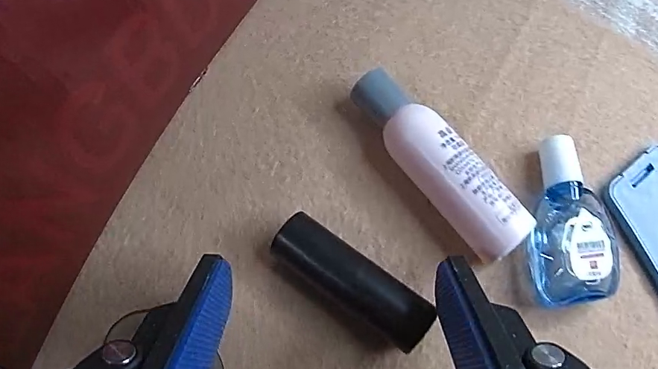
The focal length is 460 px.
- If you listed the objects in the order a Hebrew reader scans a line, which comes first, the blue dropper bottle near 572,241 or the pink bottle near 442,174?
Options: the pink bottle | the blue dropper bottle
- the blue dropper bottle
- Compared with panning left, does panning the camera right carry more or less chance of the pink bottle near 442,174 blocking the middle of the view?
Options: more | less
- more
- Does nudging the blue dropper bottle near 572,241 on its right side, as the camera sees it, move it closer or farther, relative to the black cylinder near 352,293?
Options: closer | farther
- closer
